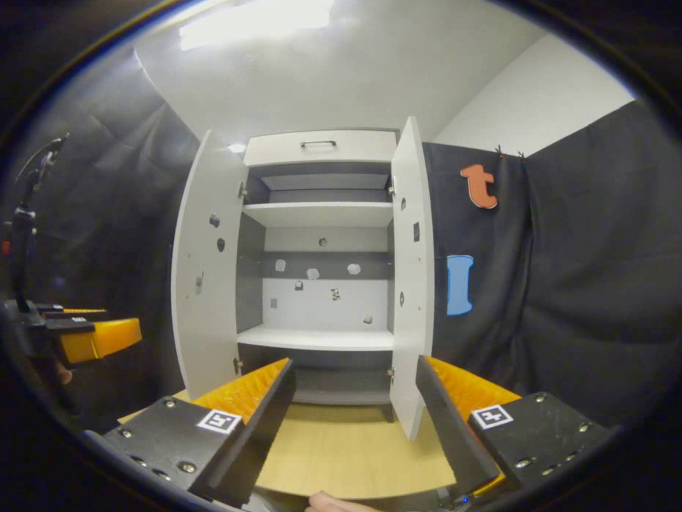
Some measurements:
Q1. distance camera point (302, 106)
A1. ~188.6 centimeters

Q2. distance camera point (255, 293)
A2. ~82.2 centimeters

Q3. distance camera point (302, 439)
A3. ~45.9 centimeters

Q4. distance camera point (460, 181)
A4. ~106.3 centimeters

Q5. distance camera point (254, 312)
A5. ~79.6 centimeters

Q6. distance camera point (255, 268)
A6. ~83.3 centimeters

